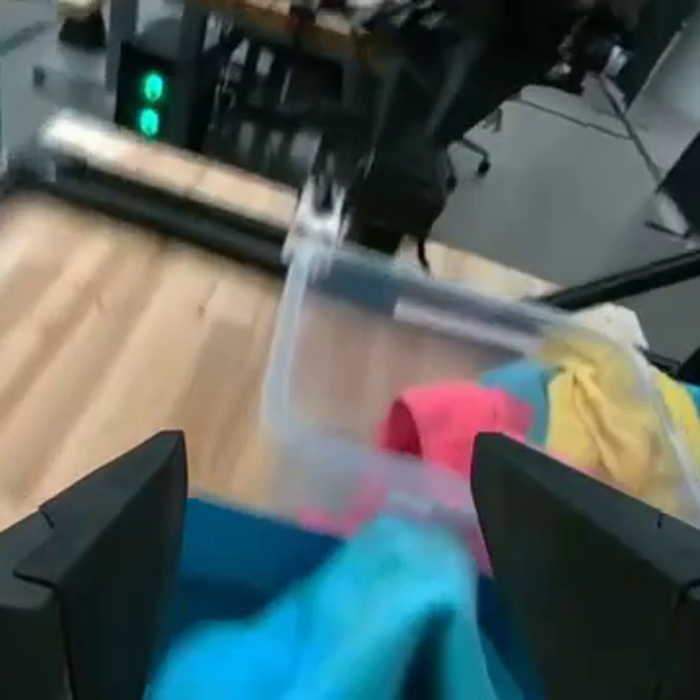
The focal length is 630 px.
**Fingertips to the blue towel at pixel 368,632, what's the distance?**
~176 mm

